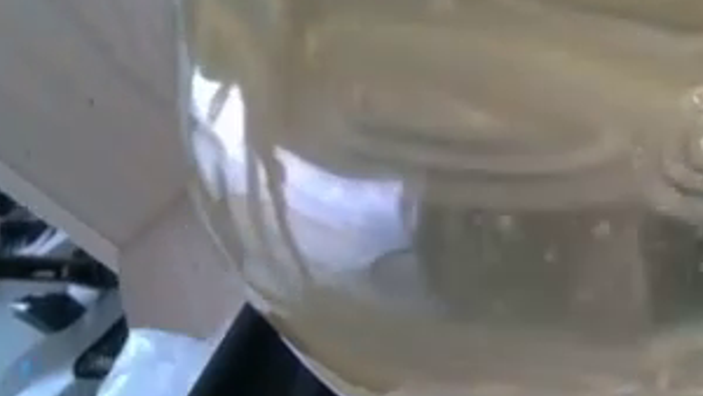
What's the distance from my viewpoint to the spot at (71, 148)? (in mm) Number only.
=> 665
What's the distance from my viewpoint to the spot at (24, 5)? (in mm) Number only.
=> 616
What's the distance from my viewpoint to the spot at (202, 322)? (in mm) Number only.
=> 508
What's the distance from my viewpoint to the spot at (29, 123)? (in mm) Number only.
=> 648
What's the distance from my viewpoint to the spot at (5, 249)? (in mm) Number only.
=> 1812
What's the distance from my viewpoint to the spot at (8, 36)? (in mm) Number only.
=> 620
